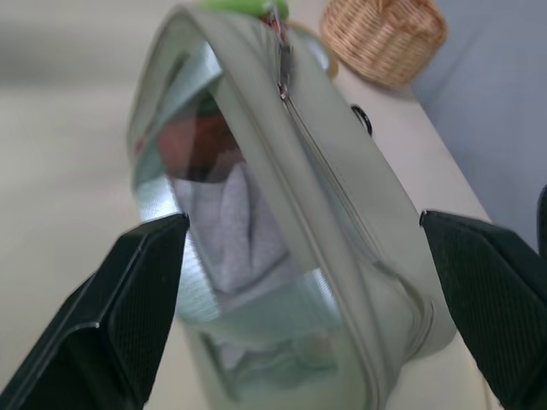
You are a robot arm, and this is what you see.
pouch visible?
Yes.
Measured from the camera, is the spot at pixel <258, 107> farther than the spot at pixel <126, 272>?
Yes.
